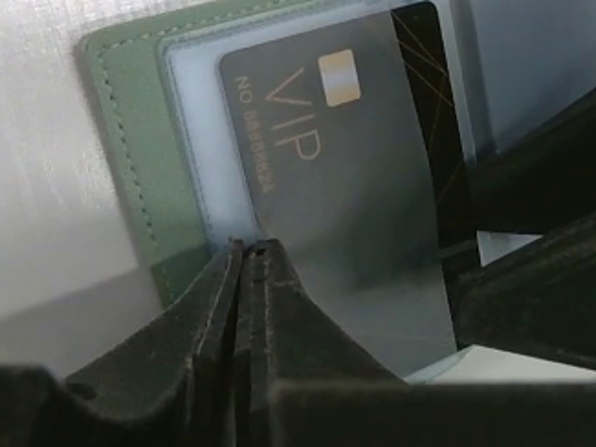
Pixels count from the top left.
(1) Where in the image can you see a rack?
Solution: I don't see any rack in this image.
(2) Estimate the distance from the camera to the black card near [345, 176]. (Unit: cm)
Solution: 16.0 cm.
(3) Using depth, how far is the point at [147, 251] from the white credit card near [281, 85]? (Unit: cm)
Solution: The camera can't see the white credit card from here.
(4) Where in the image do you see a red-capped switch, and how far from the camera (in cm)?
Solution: I can't find the red-capped switch in this picture.
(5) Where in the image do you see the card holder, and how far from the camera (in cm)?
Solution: [121, 129], 14.0 cm
